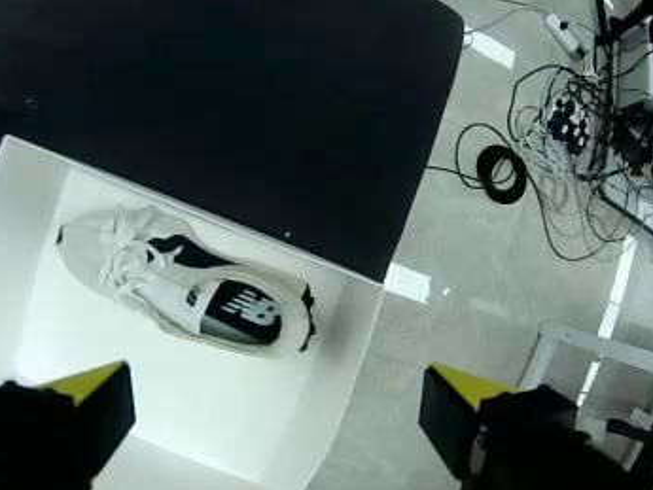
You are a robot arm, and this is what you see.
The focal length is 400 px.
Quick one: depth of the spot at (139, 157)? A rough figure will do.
0.42 m, roughly.
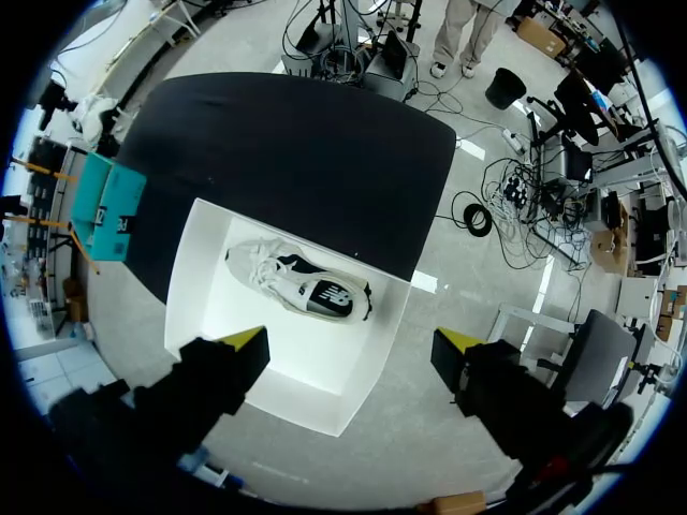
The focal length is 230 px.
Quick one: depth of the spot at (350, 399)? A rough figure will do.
0.36 m, roughly.
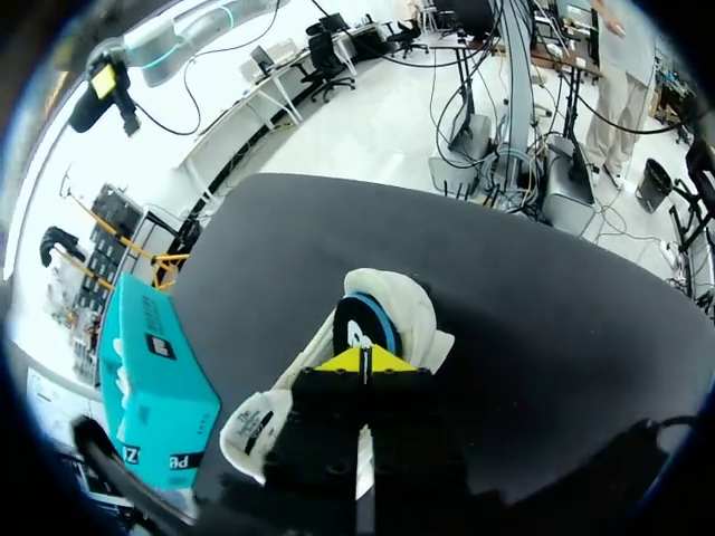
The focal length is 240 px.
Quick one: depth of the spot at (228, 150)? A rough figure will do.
2.38 m, roughly.
